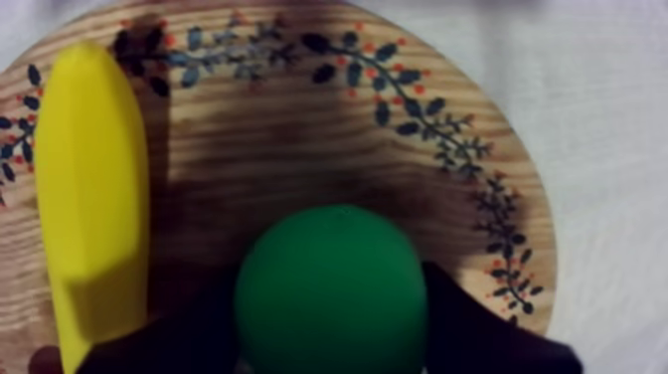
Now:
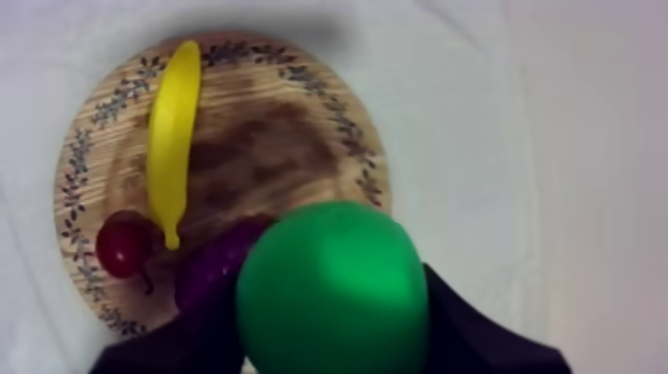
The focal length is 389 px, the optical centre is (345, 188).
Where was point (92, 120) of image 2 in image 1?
out of view
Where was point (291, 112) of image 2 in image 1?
[395, 211]
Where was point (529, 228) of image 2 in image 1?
out of view
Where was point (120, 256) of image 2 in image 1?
out of view
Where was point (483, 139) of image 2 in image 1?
out of view
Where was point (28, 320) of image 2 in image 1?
out of view
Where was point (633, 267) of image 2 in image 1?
out of view
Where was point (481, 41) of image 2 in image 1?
out of view
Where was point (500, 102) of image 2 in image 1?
out of view
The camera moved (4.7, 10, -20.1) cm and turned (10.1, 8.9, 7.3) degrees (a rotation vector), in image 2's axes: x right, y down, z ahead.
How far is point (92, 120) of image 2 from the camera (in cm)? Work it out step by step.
Same point in image 1: out of view, so can't triangulate
Depth ≈ 27.7 cm
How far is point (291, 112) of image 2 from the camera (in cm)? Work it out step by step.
Same point in image 1: (395, 211)
Lens distortion: small
Without the rotation = (395, 211) rotated by (-10.1, -8.9, -7.3) degrees = (342, 278)
Shift in y = 278 - 112 = 166 px
Pixels from centre = 278 - 188 = 90 px
Depth = (focal length · move down - pixels from centre · move ahead) / shift = (389 · 10 - 90 · (-20.1)) / 166 = (3890 - (-1809)) / 166 = 5699 / 166 = 34.3 cm
